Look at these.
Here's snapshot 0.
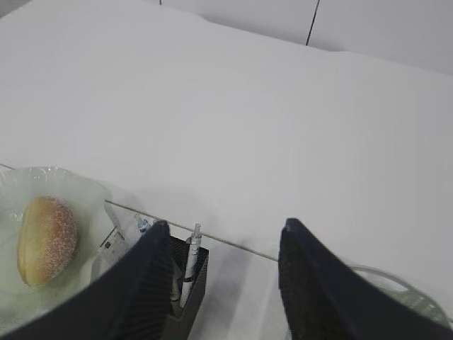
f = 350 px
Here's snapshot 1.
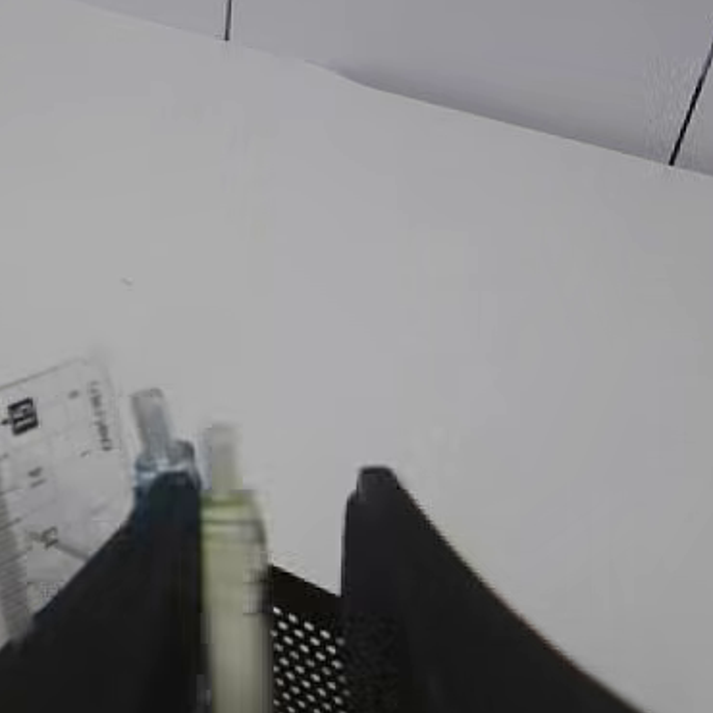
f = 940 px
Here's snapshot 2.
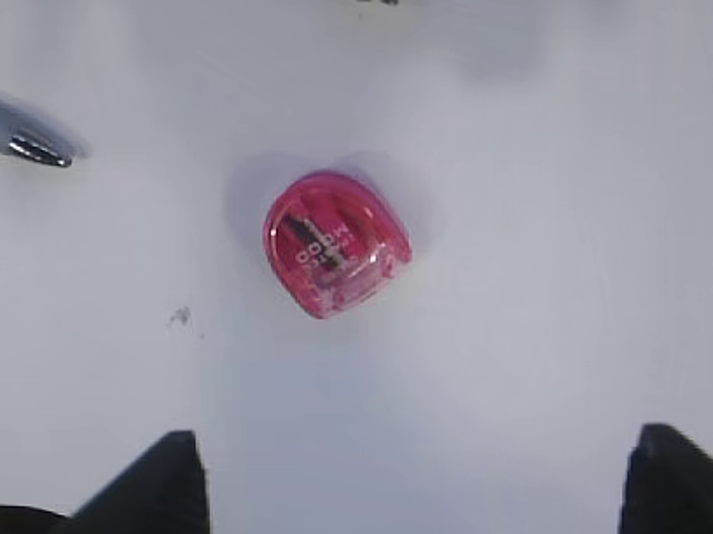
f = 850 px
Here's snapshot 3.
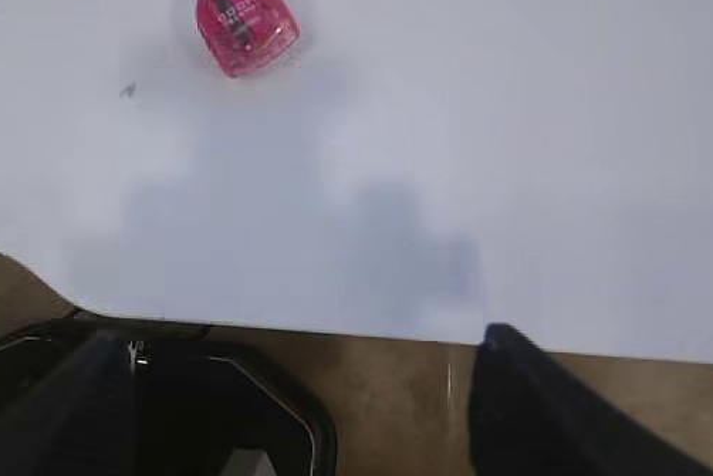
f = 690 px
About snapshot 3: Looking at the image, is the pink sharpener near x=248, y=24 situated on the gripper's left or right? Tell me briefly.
Should be left.

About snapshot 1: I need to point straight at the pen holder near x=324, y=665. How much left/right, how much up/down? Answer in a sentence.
Shift it 0.4 in right and 2.2 in down.

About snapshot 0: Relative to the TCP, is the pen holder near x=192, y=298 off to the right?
No

